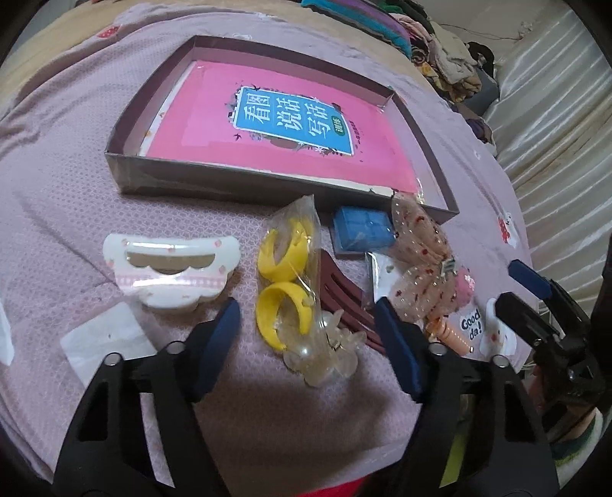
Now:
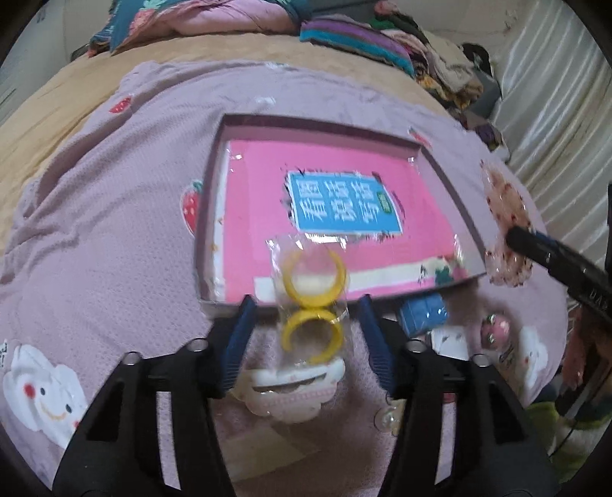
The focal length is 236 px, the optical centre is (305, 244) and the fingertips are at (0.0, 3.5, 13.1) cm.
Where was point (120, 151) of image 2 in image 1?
[95, 63]
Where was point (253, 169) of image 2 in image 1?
[209, 80]
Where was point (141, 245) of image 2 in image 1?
[86, 131]
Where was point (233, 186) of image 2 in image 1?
[184, 90]
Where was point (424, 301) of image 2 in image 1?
[364, 212]
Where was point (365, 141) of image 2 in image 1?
[332, 77]
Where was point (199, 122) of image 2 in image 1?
[172, 43]
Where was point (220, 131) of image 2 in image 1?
[186, 47]
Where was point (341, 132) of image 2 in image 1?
[308, 65]
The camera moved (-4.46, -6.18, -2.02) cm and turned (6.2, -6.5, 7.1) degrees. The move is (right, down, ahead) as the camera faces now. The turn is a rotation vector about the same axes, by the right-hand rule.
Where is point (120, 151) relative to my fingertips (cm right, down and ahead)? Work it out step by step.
Match in image 1: (95, 63)
Lens distortion: too large to triangulate
Depth by eye ≈ 19.8 cm
Right of the camera ≈ -21.8 cm
Down from the camera ≈ -10.9 cm
Offset = (right, down, depth) - fingertips = (-21.8, -10.9, 19.8) - (0.0, 3.5, 13.1) = (-21.8, -14.4, 6.7) cm
Would closing now pinch that exact spot? no
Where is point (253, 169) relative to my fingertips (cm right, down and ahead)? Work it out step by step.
Match in image 1: (209, 80)
Lens distortion: too large to triangulate
Depth by eye ≈ 24.8 cm
Right of the camera ≈ -5.8 cm
Down from the camera ≈ -8.3 cm
Offset = (right, down, depth) - fingertips = (-5.8, -8.3, 24.8) - (0.0, 3.5, 13.1) = (-5.8, -11.8, 11.7) cm
Would closing now pinch that exact spot? no
